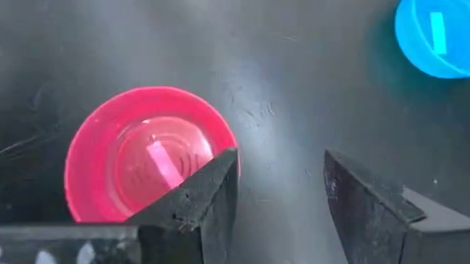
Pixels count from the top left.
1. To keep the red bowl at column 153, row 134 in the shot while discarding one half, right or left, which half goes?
Right.
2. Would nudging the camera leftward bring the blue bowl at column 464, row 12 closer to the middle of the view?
No.
